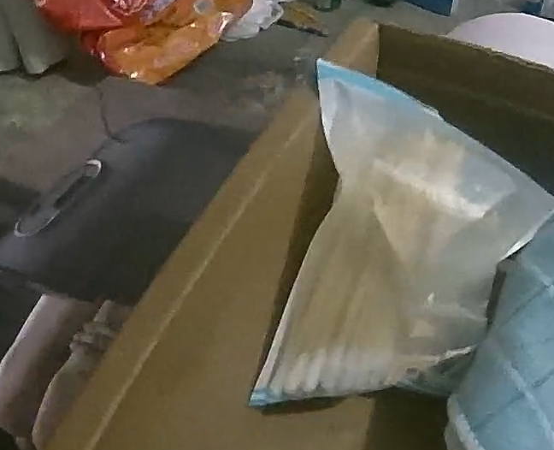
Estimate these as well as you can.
distance camera pixel (463, 210)
(Unit: mm) Format: JSON
=> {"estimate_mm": 219}
Distance between pixel (552, 341) and the cardboard box at (190, 274) please
(Unit: mm) Format: JSON
=> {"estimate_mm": 125}
